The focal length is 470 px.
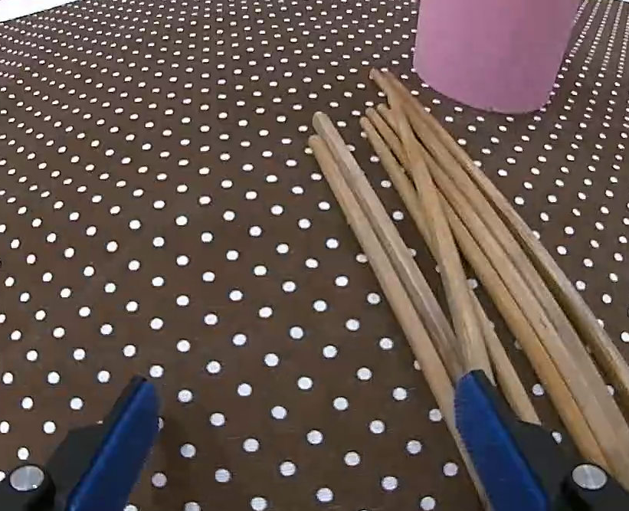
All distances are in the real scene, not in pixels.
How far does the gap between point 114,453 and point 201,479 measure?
0.124 ft

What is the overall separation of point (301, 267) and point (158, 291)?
0.05 meters

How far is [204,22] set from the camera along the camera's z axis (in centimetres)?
27.6

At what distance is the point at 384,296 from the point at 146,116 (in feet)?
0.47

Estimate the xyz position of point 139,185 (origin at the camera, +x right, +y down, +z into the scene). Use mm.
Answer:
(-70, -28, 179)

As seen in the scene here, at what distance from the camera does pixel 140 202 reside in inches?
6.81

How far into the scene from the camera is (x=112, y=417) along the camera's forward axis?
0.301 ft

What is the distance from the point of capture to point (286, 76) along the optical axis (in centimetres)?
23.0

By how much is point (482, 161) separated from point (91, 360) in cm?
17.1

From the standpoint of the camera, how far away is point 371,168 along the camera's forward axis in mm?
186

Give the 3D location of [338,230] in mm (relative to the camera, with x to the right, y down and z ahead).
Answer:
(8, -9, 167)

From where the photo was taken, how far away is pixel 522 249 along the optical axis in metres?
0.16

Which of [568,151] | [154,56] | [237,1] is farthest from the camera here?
[237,1]

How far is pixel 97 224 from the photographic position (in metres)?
0.17

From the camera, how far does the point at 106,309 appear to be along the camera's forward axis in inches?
5.70

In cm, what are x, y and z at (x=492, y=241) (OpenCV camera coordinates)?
(6.2, -0.5, 15.7)

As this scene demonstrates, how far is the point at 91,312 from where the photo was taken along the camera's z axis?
0.472 feet

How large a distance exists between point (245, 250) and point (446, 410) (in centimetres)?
8.4

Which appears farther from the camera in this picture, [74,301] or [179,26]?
[179,26]

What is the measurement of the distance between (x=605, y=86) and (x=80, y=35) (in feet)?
1.16

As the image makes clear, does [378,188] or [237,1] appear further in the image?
[237,1]

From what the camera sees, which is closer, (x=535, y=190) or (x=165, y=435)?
(x=165, y=435)

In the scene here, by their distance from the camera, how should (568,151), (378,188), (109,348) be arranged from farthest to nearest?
(568,151), (378,188), (109,348)
